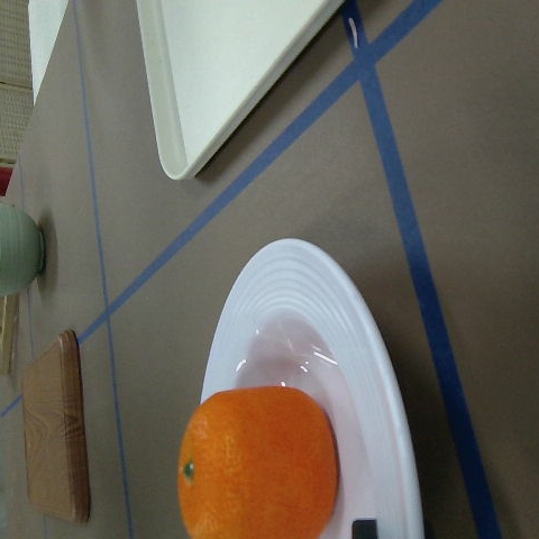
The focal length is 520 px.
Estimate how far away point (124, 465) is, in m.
0.484
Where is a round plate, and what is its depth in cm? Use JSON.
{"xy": [295, 326], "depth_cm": 21.0}
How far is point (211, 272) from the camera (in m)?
0.341
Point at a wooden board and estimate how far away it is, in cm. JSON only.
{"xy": [56, 454], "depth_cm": 63.1}
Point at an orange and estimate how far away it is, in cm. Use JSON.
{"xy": [258, 471], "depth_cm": 18.2}
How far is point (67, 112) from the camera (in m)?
0.628
